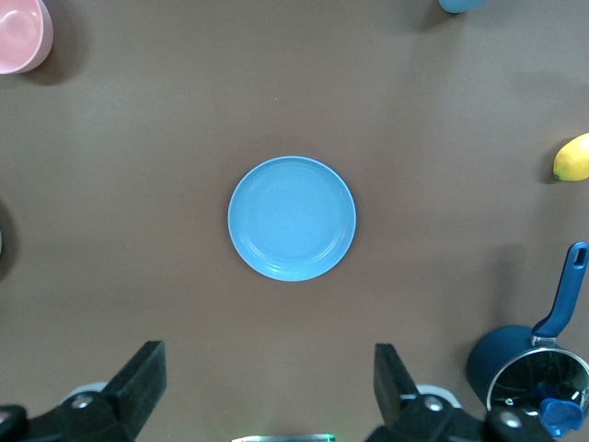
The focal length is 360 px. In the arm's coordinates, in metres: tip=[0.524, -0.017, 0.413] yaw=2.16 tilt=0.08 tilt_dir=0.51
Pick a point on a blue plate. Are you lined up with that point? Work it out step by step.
Blue plate: pixel (291, 206)
Where the gripper would land: (288, 210)
Offset right in the image ≈ 0.004 m
Offset up in the image ≈ 0.006 m
Image right, in the arm's axes = (cos(yaw), sin(yaw)) = (cos(2.16), sin(2.16)) = (-0.556, 0.831)
Image up, in the arm's axes = (-sin(yaw), cos(yaw)) = (-0.831, -0.556)
Move = offset right × image right + offset up × image up = 0.004 × (-0.556, 0.831) + 0.006 × (-0.831, -0.556) = (-0.007, 0.000) m
Target = tip + move = (0.524, -0.017) + (-0.007, 0.000) = (0.517, -0.017) m
Length of the move = √((-0.007)² + 0.000²) = 0.007 m
Lined up (within 0.02 m)? 0.007 < 0.02, so yes
